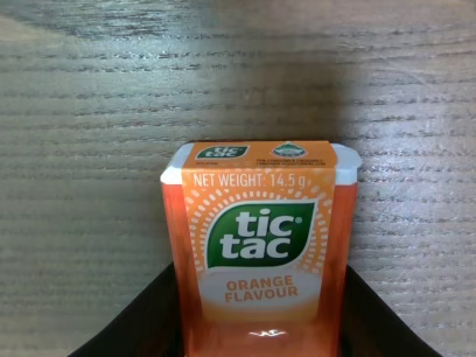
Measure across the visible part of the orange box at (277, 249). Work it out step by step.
Actual size ≈ 3.5 cm
Opposite edges: (172, 249), (347, 249)
Apparent size = 347 - 172 = 175 px
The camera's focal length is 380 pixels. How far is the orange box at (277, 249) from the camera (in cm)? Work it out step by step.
Depth = focal length × actual size / apparent size = 380 × 3.5 / 175 = 7.6 cm
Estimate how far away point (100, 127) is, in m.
0.086
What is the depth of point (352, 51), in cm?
8.1
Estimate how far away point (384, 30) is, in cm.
8.0
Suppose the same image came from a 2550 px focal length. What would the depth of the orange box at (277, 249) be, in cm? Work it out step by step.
Depth = focal length × actual size / apparent size = 2550 × 3.5 / 175 = 51.0 cm
